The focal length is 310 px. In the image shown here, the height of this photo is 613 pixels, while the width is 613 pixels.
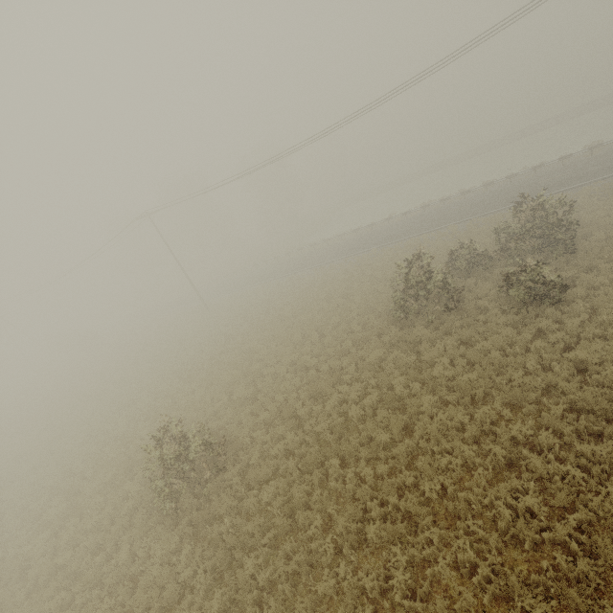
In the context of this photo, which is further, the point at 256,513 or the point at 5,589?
the point at 5,589

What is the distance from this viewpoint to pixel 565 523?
22.2 ft

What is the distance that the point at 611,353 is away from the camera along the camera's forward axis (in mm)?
9477

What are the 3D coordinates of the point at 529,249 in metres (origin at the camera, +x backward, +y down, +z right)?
(-16.56, -3.08, 12.03)

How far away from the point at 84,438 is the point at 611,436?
977 inches

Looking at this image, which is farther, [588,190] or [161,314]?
[161,314]

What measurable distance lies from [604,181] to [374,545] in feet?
89.1

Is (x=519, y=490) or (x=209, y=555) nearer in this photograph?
(x=519, y=490)

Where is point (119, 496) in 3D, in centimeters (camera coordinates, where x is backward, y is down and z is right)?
(-1355, 841, -828)

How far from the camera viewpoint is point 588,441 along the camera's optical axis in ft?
26.1

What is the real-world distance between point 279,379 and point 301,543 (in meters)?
8.09

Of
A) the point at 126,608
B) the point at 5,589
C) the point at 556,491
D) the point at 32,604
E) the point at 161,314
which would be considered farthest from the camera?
the point at 161,314

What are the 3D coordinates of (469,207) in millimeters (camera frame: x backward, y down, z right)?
(-27875, -9016, 14852)

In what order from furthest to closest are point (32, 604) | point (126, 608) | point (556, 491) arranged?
point (32, 604), point (126, 608), point (556, 491)

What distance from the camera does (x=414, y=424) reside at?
10.6m

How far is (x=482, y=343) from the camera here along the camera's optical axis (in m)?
11.8

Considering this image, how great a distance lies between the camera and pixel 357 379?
1402cm

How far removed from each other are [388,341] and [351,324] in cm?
347
